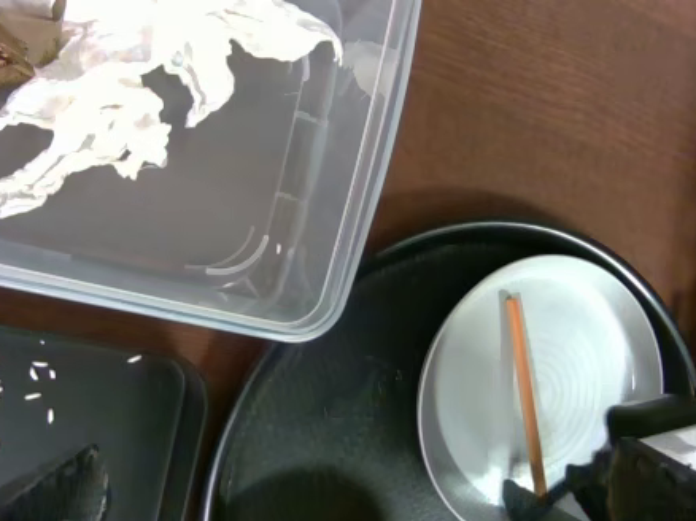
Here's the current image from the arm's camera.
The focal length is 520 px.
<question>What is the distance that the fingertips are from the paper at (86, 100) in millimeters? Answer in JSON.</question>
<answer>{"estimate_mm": 214}</answer>
